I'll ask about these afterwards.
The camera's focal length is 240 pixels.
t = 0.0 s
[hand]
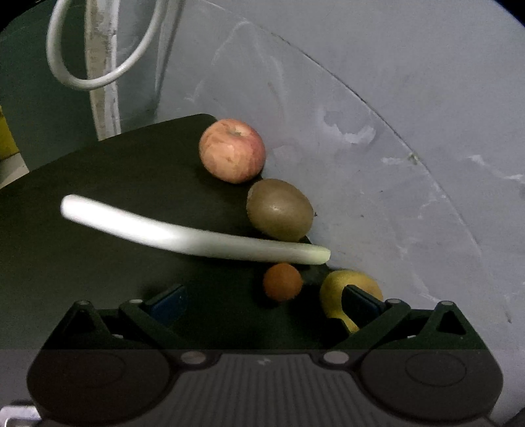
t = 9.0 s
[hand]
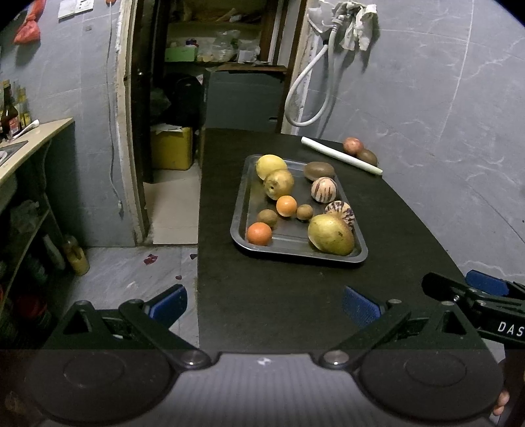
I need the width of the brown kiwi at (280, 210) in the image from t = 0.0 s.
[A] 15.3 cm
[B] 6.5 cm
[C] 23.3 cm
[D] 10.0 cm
B

